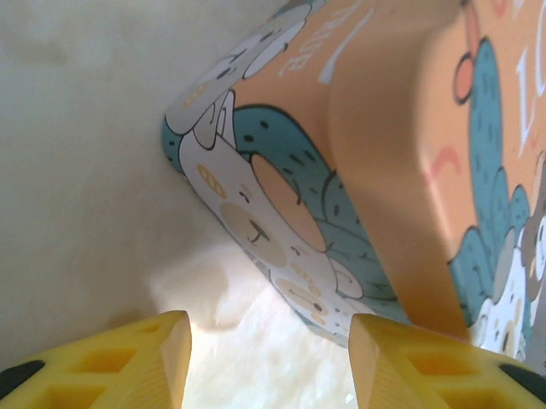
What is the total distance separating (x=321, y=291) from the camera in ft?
0.340

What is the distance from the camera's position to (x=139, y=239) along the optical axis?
0.303 feet

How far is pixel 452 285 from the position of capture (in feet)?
0.199

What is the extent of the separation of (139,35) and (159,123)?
0.074ft

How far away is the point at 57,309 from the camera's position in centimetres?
8.0

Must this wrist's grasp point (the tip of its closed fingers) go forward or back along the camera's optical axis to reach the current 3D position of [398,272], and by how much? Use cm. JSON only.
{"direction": "back", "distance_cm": 2.7}

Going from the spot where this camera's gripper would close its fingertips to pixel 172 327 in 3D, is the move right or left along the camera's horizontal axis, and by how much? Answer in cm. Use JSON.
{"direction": "left", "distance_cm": 2.3}

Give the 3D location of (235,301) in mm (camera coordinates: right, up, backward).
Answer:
(-11, -33, -119)

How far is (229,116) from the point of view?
0.071 m

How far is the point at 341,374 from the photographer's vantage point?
175 mm

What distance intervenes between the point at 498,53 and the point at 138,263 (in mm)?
95

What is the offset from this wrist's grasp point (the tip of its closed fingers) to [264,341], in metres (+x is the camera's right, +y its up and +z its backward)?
(-0.002, -0.018, -0.038)

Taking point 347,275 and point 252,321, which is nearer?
point 347,275

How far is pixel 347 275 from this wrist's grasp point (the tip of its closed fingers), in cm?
2.8

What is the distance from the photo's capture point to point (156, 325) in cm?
8.2

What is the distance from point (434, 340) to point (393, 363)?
1.5 cm

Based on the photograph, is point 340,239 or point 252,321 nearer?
point 340,239

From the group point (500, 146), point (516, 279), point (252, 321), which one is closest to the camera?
point (500, 146)

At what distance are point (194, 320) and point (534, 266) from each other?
11.3 cm

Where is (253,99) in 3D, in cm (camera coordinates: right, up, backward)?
(-0.3, 2.1, -6.6)

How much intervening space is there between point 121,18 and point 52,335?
80mm

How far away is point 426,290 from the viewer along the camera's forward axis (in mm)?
66

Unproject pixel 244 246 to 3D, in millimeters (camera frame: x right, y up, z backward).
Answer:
(-8, -13, -114)

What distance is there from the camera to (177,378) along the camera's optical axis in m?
0.084

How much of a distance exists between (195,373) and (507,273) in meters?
0.096

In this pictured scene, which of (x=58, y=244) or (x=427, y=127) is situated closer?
(x=427, y=127)

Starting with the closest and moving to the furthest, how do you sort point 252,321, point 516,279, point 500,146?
point 500,146, point 516,279, point 252,321
